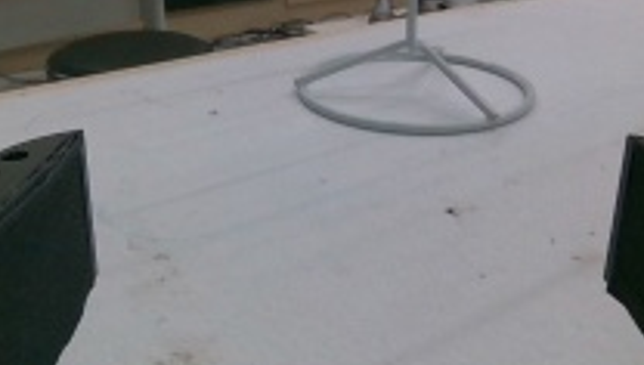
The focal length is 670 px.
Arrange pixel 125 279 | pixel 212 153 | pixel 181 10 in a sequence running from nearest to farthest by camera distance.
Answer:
pixel 125 279
pixel 212 153
pixel 181 10

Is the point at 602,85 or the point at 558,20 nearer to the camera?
the point at 602,85

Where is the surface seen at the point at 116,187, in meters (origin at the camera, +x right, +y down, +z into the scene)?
(-0.091, 0.002, 0.293)

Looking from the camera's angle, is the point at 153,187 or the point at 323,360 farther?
the point at 153,187

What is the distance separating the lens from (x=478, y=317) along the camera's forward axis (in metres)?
0.218

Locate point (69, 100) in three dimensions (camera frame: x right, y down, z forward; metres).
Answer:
(-0.150, -0.049, 0.389)

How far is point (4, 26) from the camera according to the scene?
173.5 cm

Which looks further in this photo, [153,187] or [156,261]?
[153,187]

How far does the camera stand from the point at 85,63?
118.5 centimetres

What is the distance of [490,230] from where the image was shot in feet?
0.869

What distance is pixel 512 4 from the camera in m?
0.612

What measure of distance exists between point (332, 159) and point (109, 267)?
12.2 cm

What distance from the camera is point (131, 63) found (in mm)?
1185

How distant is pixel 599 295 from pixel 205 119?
21.8 cm

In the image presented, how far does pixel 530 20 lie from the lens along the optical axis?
558 millimetres

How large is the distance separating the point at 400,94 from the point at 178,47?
949mm

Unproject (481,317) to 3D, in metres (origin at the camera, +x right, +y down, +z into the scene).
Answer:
(0.050, 0.042, 0.218)

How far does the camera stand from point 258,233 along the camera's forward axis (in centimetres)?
26.2

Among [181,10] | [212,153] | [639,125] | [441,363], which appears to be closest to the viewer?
[441,363]

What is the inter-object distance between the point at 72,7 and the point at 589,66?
172.0 cm

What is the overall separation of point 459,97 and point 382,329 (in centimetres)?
21.9

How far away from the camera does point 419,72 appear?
43.7 centimetres

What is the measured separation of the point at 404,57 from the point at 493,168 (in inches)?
6.54
